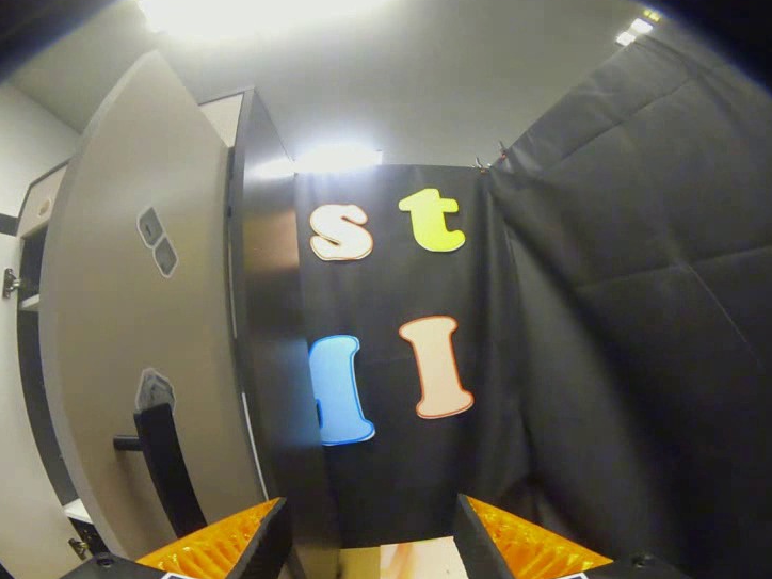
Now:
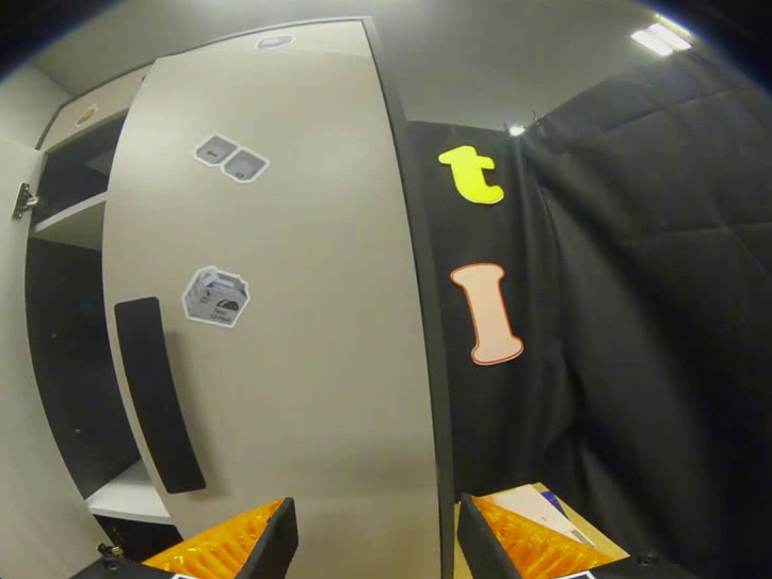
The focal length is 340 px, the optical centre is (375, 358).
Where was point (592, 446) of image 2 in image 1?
[547, 498]
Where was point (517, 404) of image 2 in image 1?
[470, 456]
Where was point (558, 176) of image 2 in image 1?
[520, 215]
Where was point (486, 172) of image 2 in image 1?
[448, 216]
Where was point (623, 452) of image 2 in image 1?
[574, 508]
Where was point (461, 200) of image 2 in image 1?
[418, 250]
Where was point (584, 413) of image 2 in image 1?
[539, 465]
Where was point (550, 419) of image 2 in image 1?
[506, 469]
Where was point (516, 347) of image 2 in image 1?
[465, 400]
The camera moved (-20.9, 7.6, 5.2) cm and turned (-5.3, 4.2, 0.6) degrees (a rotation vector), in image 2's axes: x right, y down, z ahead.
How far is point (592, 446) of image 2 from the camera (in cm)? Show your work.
Match in image 1: (547, 498)
Lens distortion: too large to triangulate
Depth: about 84.3 cm
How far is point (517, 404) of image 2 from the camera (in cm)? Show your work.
Match in image 1: (470, 456)
Lens distortion: too large to triangulate
Depth: about 93.9 cm
